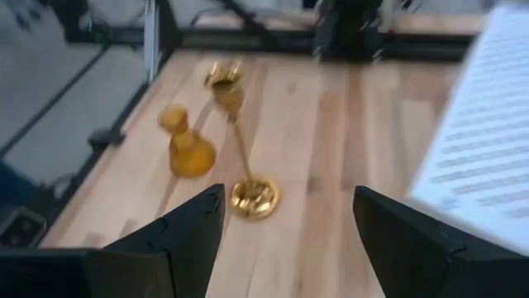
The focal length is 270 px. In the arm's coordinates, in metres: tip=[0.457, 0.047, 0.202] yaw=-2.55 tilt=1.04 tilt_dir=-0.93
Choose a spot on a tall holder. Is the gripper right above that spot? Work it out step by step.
Tall holder: at (254, 199)
Going straight down, the gripper lands: below the picture
Gap right in the picture ≈ -0.041 m
Gap up in the picture ≈ 0.113 m
Picture right, in the arm's axes = (cos(yaw), sin(yaw)) = (cos(-2.55), sin(-2.55)) = (-0.830, -0.558)
Picture up, in the arm's axes = (-sin(yaw), cos(yaw)) = (0.558, -0.830)
Move = gap right × picture right + gap up × picture up = -0.041 × (-0.830, -0.558) + 0.113 × (0.558, -0.830) = (0.097, -0.071) m
Goal = tip + move = (0.457, 0.047) + (0.097, -0.071) = (0.554, -0.024) m
Length of the move = √(0.097² + (-0.071)²) = 0.120 m
Lined up (within 0.02 m)? 0.120 ≥ 0.02, so no
